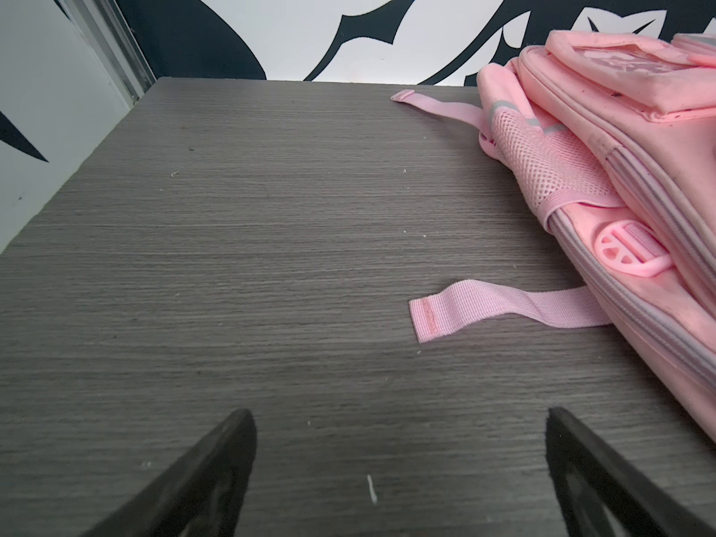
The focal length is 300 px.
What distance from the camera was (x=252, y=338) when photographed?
18.2 cm

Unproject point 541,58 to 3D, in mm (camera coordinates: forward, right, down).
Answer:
(244, 164, -176)

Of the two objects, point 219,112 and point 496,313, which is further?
point 219,112

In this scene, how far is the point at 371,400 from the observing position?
0.513 feet

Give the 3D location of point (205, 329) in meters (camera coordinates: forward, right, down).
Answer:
(0.188, -0.086, 0.033)

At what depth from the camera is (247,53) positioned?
15.32 inches

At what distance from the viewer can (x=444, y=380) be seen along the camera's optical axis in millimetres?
159

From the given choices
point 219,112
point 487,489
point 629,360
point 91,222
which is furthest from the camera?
point 219,112

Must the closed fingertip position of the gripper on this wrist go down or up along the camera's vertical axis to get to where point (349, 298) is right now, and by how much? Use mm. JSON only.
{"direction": "up", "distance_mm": 30}

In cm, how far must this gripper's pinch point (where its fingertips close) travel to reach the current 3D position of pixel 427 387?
6.9

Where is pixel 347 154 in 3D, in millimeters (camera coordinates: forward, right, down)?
(288, -7, -102)

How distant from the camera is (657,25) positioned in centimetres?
32.7

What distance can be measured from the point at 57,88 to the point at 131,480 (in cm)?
37.4

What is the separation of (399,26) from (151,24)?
29.0cm

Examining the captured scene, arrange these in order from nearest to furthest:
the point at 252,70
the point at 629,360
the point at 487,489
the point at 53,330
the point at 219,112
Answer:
the point at 487,489 → the point at 629,360 → the point at 53,330 → the point at 219,112 → the point at 252,70

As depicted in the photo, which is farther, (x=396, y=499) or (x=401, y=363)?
(x=401, y=363)

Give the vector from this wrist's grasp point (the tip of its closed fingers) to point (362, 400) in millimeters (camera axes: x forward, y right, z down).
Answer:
(62, -8, 15)

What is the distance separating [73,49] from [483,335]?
19.07 inches

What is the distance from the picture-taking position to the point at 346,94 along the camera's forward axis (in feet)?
1.21

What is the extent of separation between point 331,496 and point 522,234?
19.5cm

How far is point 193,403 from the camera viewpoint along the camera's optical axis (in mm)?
164

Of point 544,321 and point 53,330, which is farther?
point 53,330

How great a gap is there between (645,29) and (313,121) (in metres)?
0.44

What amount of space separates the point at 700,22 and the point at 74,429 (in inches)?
27.26

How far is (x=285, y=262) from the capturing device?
8.40 inches

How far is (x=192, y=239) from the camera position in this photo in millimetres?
232

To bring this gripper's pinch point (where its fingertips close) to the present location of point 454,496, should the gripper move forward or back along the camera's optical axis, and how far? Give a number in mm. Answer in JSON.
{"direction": "forward", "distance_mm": 36}
